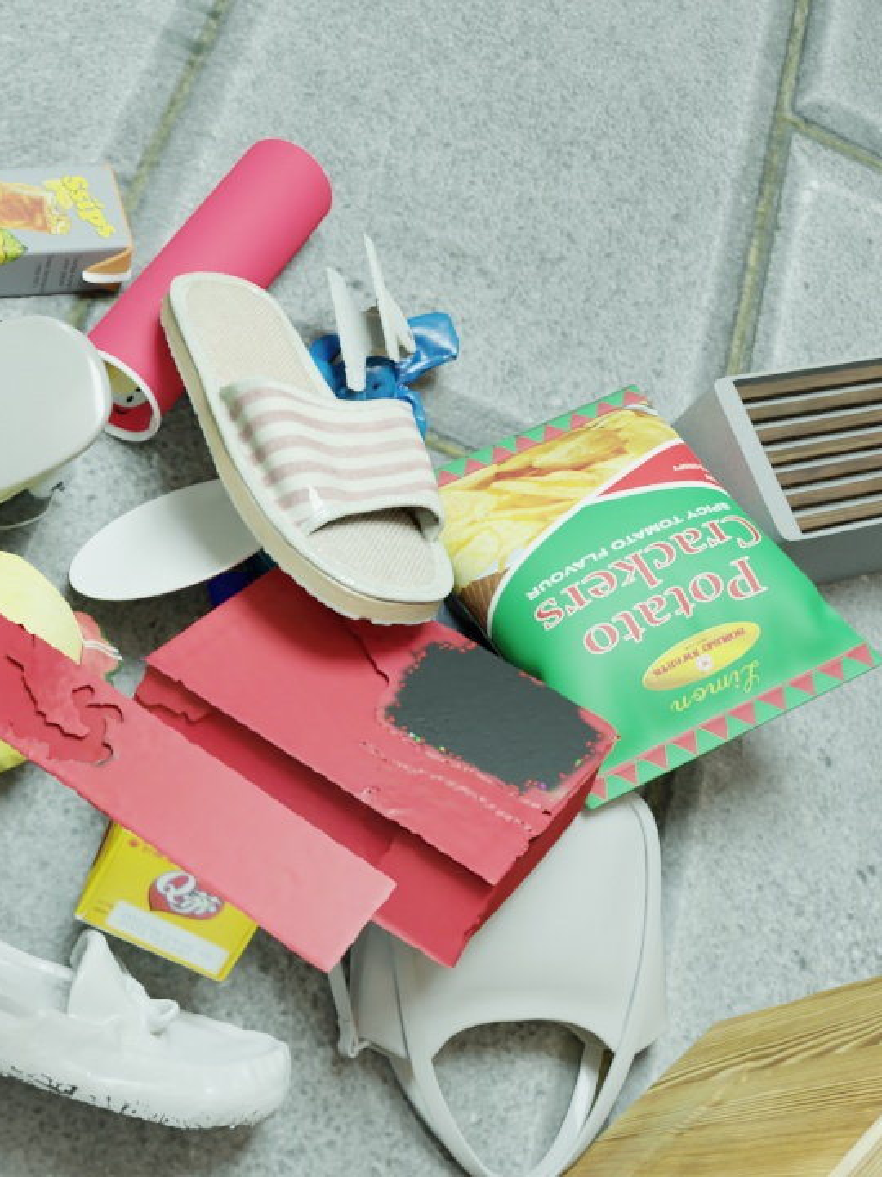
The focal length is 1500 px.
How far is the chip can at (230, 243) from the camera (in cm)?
94.1
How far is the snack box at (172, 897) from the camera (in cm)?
77.2
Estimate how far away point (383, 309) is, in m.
0.895
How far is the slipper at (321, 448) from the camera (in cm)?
80.5
